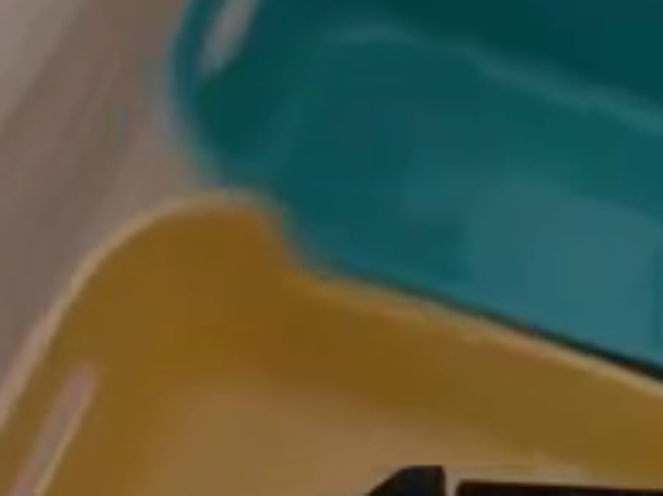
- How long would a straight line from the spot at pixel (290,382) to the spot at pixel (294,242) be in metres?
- Taking depth into account, the spot at pixel (290,382) and the spot at pixel (294,242) are 0.037 m apart.
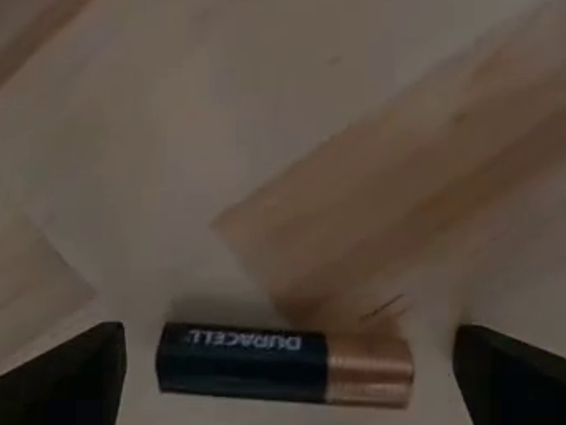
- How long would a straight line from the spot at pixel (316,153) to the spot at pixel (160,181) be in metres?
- Taking depth into account, the spot at pixel (316,153) and the spot at pixel (160,181) are 0.029 m apart.
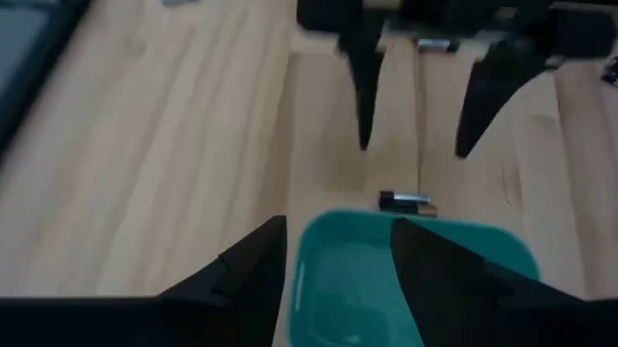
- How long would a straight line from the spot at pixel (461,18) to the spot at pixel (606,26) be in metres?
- Taking depth into account, the spot at pixel (461,18) and the spot at pixel (606,26) are 0.078 m apart.
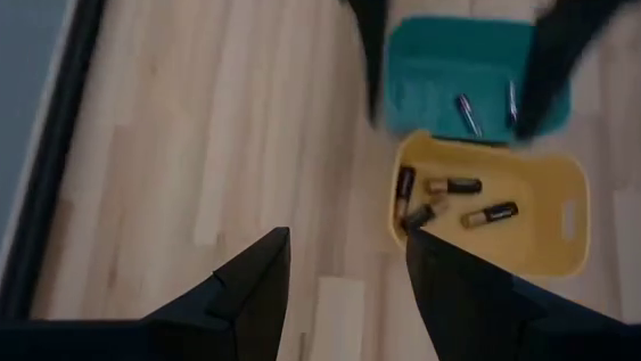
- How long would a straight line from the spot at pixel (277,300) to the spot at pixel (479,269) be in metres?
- Taking depth into account, the spot at pixel (277,300) and the spot at pixel (479,269) are 0.045 m apart.
